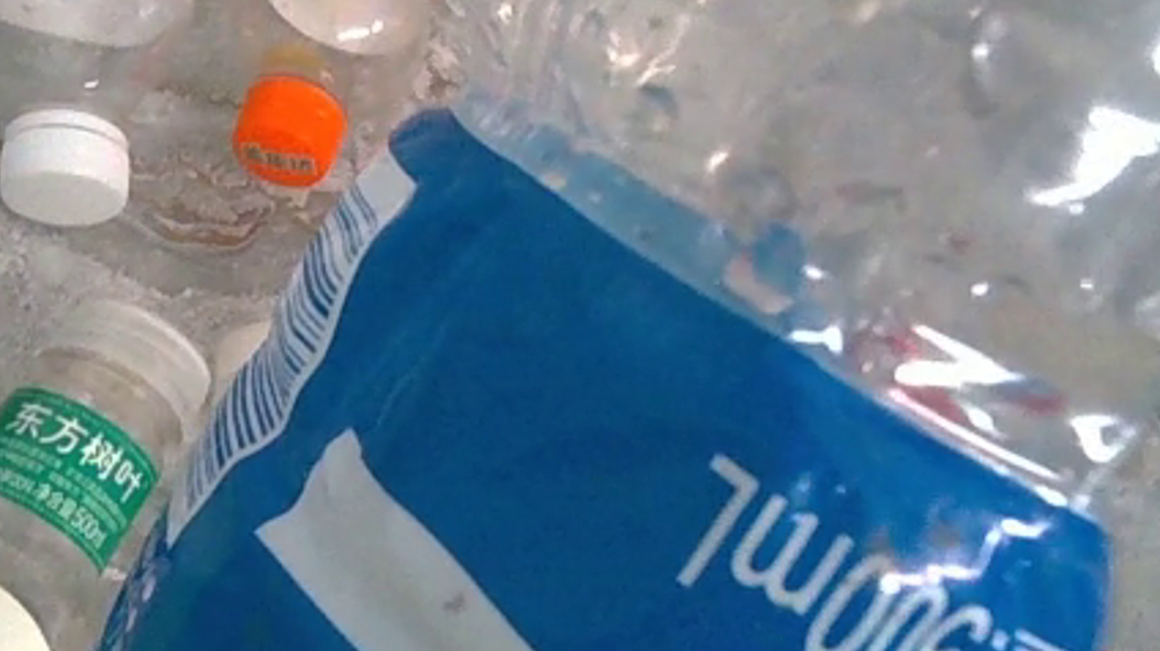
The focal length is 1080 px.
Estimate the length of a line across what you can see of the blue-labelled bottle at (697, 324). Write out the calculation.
Physical span ≈ 4.8 cm
Edges: (379, 163), (1099, 527)
Span in pixels = √((1099 - 379)² + (527 - 163)²) = 807 px
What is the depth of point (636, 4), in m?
0.07
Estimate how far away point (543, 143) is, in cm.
6.8
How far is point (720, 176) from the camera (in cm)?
6.4
